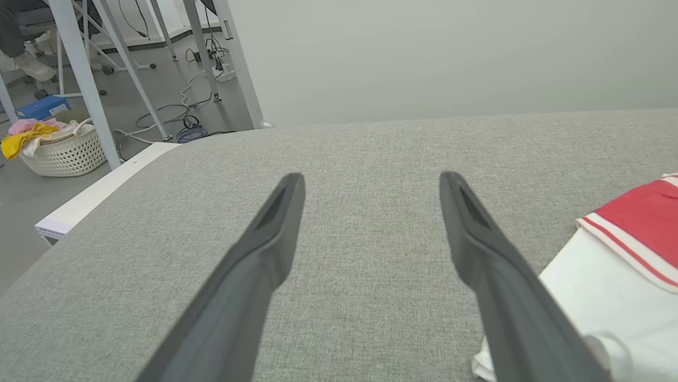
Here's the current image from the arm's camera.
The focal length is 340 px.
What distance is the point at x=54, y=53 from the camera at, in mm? 2099mm
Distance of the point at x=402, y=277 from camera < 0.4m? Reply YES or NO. YES
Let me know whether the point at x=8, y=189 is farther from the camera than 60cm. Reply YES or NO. YES
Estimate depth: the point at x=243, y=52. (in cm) 64.5cm
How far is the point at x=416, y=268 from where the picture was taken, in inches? 8.8in
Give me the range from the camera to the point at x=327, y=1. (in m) 0.551m
